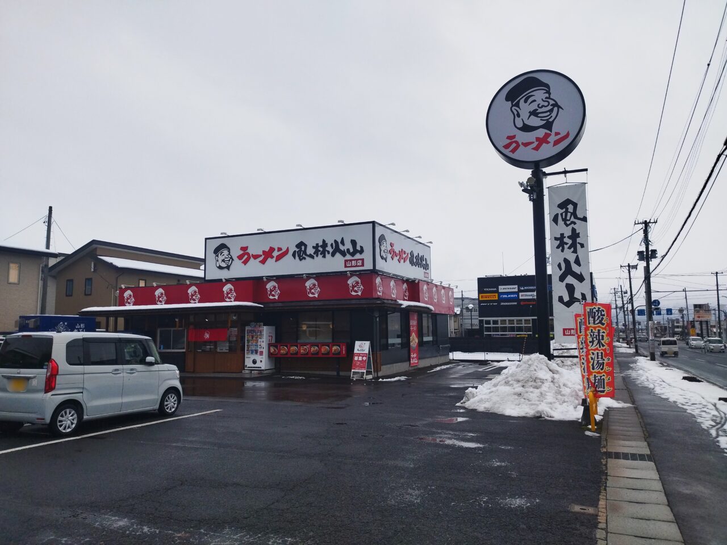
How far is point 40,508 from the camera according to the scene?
5023mm

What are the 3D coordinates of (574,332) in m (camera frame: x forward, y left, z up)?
(13.80, -5.99, -1.70)

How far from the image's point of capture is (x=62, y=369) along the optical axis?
27.5ft

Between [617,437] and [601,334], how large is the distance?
9.50 ft

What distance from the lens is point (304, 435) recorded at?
8766mm

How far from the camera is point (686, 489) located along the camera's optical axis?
5797 millimetres

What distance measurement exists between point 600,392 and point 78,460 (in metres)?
10.2

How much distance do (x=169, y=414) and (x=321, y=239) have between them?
12297 mm

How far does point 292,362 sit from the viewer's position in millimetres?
21578

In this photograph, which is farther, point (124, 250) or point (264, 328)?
point (124, 250)

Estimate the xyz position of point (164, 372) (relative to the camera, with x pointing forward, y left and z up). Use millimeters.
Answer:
(10594, 4336, -2171)

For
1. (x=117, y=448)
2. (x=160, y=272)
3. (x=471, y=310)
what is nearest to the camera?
(x=117, y=448)

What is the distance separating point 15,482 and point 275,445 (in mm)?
3474

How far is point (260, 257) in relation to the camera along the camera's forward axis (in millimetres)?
23125

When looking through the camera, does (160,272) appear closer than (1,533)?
No

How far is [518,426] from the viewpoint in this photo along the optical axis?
31.2ft

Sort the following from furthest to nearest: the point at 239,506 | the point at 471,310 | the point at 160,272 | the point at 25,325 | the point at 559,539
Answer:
the point at 471,310, the point at 160,272, the point at 25,325, the point at 239,506, the point at 559,539

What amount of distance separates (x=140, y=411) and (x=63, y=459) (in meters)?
2.91

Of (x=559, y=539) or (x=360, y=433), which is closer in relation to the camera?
(x=559, y=539)

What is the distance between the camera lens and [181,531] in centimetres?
451

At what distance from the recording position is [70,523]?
15.3ft

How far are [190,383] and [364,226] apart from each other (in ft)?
31.1

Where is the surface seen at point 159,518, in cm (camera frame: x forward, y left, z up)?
(481, 202, -243)
